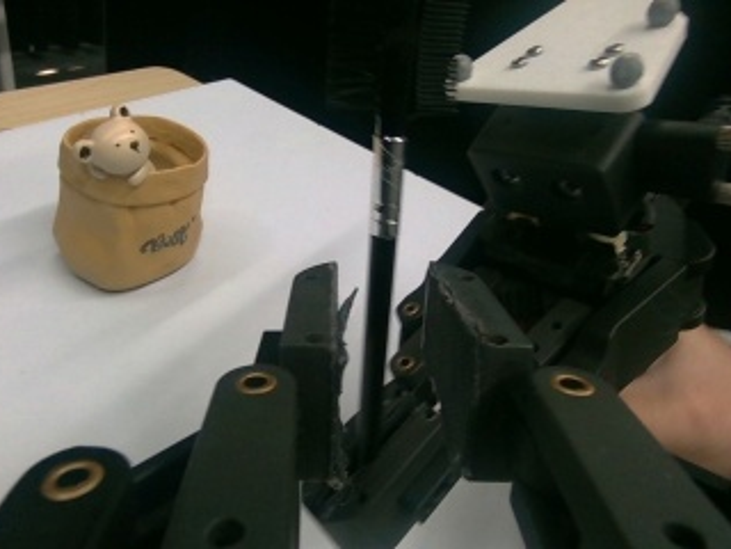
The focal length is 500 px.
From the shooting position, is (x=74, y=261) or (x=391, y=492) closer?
(x=391, y=492)

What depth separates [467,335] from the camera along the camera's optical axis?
84mm

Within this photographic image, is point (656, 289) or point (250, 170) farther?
point (250, 170)

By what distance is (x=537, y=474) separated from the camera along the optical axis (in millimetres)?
70

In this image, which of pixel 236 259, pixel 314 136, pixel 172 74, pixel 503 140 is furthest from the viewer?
pixel 172 74

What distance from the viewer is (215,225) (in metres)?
0.357

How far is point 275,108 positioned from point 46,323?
35.7cm

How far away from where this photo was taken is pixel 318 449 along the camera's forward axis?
0.255ft

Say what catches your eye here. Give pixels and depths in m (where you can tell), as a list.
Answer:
- silver ferrule (382, 184)
- handle (375, 344): 0.108 m

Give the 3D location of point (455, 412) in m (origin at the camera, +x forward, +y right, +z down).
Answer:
(0.087, 0.016, 0.024)

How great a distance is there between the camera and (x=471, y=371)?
0.081 meters

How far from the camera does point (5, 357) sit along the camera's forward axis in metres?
0.230

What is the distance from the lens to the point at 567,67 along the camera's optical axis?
0.424 feet

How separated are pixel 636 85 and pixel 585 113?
0.021 metres

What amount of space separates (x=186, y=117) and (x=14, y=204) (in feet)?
0.634

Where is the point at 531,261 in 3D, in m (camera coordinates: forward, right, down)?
(0.159, 0.052, -0.004)

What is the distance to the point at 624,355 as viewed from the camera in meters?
0.137

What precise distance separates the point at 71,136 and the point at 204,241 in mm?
109
